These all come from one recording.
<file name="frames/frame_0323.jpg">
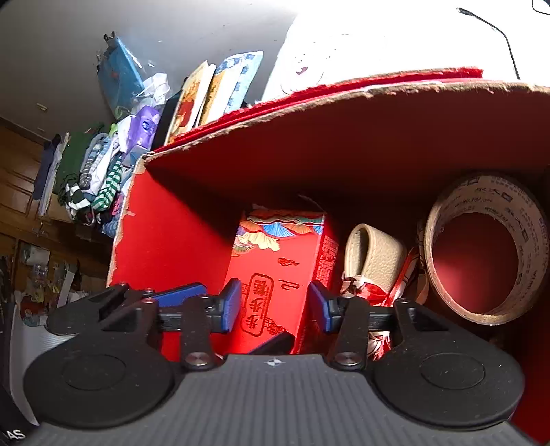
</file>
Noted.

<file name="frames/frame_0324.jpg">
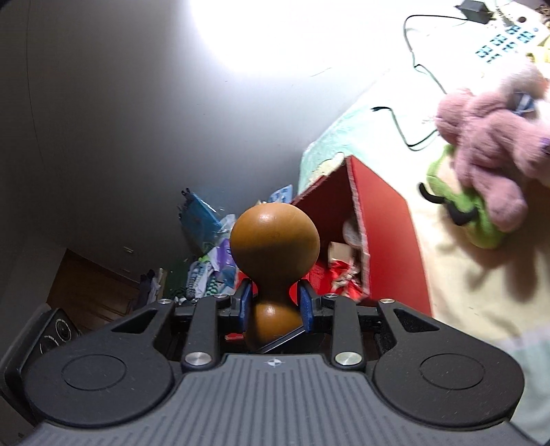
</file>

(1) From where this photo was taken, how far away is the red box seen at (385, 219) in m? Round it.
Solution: Around 0.27 meters.
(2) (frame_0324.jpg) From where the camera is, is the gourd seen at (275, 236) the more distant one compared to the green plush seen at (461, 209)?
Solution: No
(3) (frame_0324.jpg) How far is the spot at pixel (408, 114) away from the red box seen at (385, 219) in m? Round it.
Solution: That's roughly 0.28 meters.
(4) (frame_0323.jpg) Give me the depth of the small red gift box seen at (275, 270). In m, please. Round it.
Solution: 0.18 meters, roughly.
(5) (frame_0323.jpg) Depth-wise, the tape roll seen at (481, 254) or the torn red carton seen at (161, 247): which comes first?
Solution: The tape roll sits closer.
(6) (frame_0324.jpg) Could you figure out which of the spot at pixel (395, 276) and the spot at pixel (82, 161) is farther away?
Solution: The spot at pixel (82, 161), it's more distant.
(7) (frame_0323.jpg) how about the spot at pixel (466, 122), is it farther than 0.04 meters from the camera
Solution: Yes
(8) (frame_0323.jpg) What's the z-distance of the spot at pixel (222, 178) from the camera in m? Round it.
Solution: Close to 0.20 meters.
